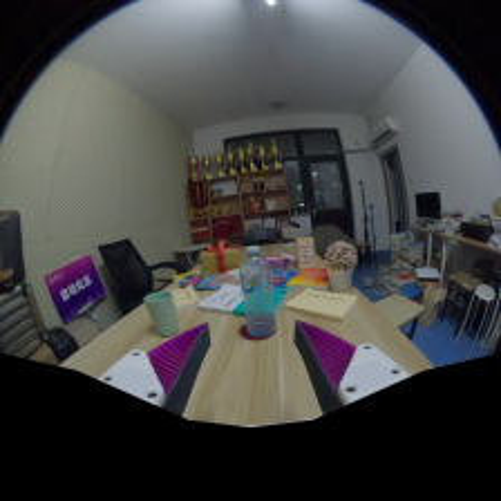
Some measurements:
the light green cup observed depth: 43.8cm.
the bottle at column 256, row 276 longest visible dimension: 20.8cm.
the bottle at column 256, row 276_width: 5.8cm.
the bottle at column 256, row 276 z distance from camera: 40.4cm.
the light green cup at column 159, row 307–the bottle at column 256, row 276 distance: 25.8cm.
